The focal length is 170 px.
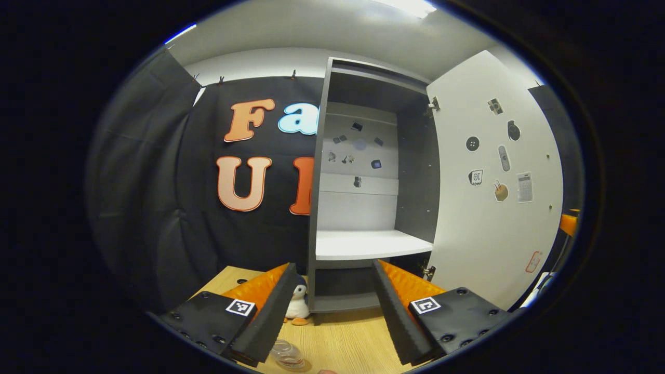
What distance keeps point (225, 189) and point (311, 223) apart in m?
0.627

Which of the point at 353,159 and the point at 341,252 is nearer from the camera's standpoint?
the point at 341,252

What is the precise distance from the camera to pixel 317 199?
1.094 ft

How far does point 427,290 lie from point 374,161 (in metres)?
0.631

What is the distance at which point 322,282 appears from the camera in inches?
19.06

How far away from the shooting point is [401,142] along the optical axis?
643 millimetres

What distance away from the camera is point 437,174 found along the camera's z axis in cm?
42.5

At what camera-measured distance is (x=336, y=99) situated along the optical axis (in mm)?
610

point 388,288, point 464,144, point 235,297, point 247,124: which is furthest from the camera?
point 247,124

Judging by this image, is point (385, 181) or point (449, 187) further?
point (385, 181)

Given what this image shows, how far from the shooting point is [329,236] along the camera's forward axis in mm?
513

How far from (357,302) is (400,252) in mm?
212

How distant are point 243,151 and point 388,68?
77.0 cm

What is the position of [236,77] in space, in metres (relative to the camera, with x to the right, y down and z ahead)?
(-0.655, -0.878, 0.751)

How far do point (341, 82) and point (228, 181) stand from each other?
0.707m

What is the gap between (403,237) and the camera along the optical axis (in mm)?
500

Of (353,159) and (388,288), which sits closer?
(388,288)

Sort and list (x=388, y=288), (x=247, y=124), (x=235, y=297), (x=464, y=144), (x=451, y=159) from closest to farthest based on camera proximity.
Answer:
(x=235, y=297) < (x=388, y=288) < (x=464, y=144) < (x=451, y=159) < (x=247, y=124)

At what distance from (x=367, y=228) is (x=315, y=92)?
0.885 m

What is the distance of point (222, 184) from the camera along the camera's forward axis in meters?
0.712

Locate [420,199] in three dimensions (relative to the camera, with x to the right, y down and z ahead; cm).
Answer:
(30.3, 3.9, 50.4)

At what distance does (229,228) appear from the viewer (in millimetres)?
722

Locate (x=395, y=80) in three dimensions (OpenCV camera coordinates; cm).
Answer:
(21.4, -41.2, 41.1)
